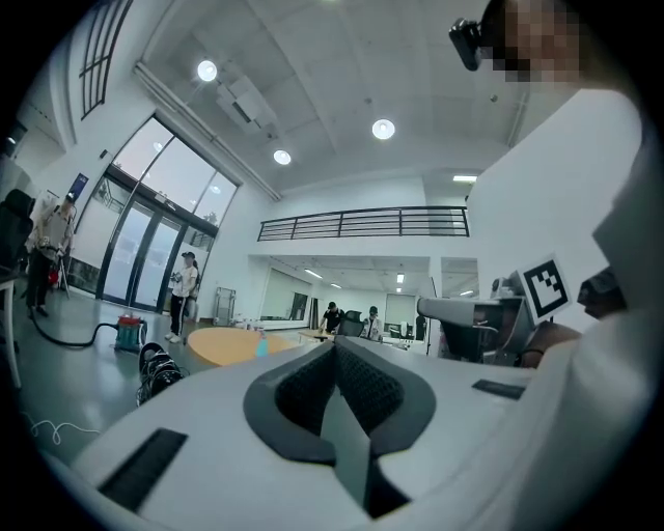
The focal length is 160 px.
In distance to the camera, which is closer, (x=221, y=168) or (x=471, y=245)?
(x=471, y=245)

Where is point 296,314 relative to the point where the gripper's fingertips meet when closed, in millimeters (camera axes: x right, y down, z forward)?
(-1765, 2458, 7081)

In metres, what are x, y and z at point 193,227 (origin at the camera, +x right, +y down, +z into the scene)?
(-3.658, -0.915, 3.272)

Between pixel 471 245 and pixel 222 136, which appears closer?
pixel 471 245

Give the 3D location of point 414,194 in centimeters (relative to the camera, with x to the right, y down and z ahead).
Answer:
(202.0, -169.0, 346.4)

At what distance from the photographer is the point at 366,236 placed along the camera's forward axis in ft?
10.992

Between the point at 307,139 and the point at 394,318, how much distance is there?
25.626 ft

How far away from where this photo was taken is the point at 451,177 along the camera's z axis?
3908 millimetres

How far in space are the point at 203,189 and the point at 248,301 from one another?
364.3 centimetres

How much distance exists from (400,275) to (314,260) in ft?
8.287

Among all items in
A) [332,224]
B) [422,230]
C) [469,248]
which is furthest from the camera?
[332,224]

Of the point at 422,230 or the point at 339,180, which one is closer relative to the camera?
the point at 422,230

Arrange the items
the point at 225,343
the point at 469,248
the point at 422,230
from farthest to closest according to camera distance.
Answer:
the point at 422,230 → the point at 469,248 → the point at 225,343

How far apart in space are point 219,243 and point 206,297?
1.538 m

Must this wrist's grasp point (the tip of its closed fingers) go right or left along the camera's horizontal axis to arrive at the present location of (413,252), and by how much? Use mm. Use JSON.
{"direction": "right", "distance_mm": 1560}

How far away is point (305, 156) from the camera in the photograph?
4614 mm

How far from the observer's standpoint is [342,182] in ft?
14.217

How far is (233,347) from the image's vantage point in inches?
35.22

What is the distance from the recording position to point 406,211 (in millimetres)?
3373

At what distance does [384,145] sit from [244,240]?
520.5 centimetres

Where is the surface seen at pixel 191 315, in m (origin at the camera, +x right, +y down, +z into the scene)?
(-2.366, 0.896, 2.023)

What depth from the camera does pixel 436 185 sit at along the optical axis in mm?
4223

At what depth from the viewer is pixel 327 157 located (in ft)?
15.175

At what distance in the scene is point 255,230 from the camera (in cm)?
490.1

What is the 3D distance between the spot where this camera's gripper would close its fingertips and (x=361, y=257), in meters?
3.276

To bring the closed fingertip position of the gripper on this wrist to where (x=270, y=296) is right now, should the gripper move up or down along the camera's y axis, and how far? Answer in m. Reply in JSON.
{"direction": "down", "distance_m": 1.264}

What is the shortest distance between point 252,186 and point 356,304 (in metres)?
6.348
